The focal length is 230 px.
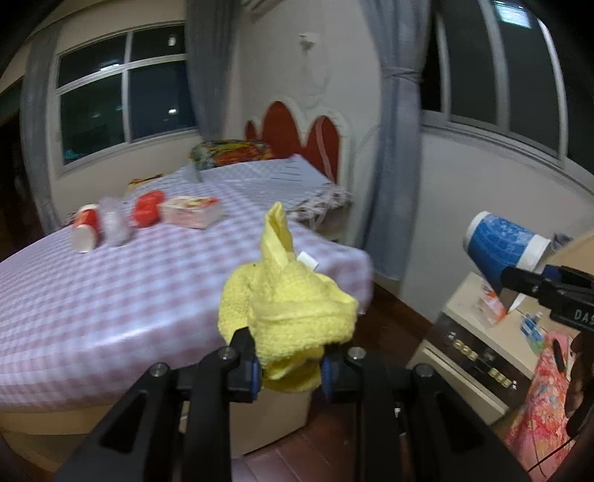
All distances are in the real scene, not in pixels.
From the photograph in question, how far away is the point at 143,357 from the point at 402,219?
87.6 cm

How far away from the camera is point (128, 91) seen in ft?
4.466

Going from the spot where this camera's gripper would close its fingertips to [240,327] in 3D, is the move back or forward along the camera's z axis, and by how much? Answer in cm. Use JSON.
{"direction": "back", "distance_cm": 3.5}

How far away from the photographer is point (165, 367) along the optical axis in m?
0.065

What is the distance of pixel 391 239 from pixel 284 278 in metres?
0.860

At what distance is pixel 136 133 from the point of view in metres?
1.637

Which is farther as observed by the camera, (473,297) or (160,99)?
(160,99)

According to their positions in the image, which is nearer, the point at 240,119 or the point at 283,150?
the point at 283,150

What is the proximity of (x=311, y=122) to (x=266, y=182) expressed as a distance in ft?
1.616

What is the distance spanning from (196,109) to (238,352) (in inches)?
94.68

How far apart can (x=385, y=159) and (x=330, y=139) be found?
0.463m

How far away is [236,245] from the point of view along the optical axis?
285 mm

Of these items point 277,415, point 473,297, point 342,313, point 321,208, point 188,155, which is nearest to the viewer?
point 342,313

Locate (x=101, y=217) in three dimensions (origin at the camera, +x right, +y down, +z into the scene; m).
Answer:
(-0.323, -0.059, 0.287)

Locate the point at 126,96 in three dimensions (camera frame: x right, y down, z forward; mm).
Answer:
(-1599, -1521, 1375)

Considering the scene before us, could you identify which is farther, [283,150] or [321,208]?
[283,150]

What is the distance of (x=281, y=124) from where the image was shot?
1460 millimetres

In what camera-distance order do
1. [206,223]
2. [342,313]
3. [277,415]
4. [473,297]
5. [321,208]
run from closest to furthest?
1. [342,313]
2. [206,223]
3. [277,415]
4. [473,297]
5. [321,208]

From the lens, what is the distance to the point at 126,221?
30.5cm

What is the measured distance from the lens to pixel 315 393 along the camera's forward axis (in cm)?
77.2

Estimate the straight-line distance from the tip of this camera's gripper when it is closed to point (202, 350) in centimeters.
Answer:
11.6

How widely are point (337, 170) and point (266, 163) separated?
582 millimetres

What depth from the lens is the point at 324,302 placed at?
0.083 m

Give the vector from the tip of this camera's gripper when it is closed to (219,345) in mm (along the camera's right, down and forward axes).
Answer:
(-67, 56, 66)

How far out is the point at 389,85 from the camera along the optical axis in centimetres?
62.2

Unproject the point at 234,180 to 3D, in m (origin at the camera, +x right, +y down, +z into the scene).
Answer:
(-0.386, -0.502, 1.500)

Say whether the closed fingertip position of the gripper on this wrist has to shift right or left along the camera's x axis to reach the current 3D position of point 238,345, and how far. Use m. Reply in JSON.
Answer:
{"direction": "left", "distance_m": 0.020}
